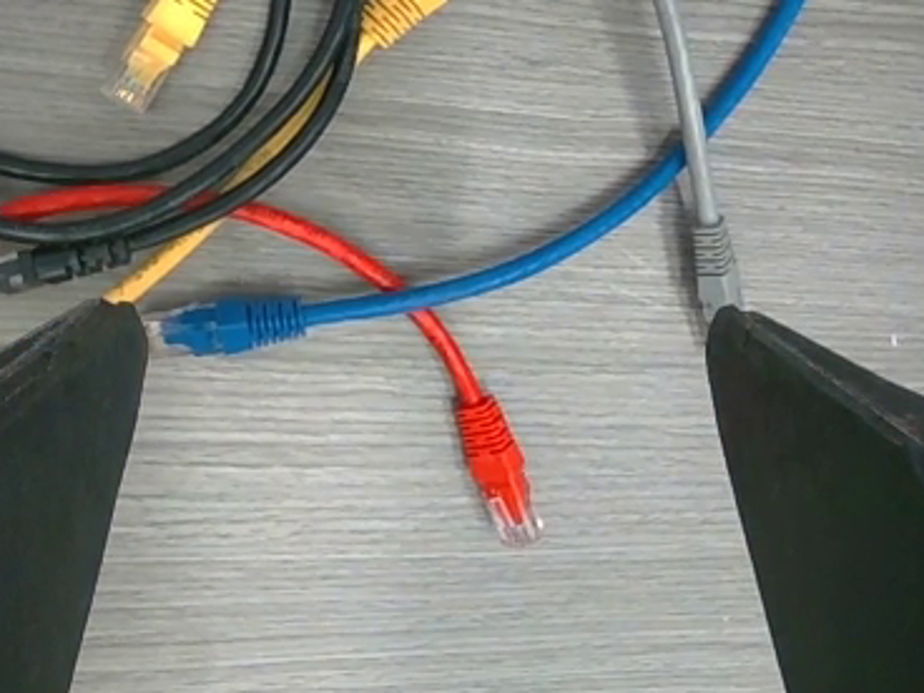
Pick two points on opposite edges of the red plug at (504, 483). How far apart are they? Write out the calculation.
Physical span: about 4.3 cm
Edge pixels: (470, 405), (531, 543)
Span in pixels = sqrt((531 - 470)^2 + (543 - 405)^2) = 151 px
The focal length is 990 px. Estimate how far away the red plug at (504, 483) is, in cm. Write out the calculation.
Depth = focal length * physical span / span in pixels = 990 * 4.3 / 151 = 28.2 cm
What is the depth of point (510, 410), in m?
0.283
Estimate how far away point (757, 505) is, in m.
0.127
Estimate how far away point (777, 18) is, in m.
0.284
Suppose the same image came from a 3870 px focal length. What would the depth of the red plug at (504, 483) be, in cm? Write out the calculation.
Depth = focal length * physical span / span in pixels = 3870 * 4.3 / 151 = 110.2 cm
